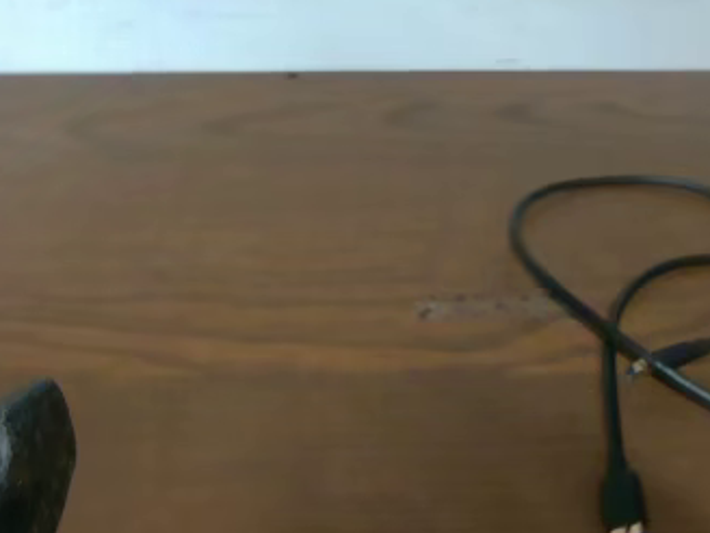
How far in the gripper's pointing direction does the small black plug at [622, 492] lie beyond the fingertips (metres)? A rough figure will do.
0.12 metres
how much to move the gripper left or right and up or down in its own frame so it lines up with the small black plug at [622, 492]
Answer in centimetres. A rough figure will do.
right: 8 centimetres, then down: 15 centimetres
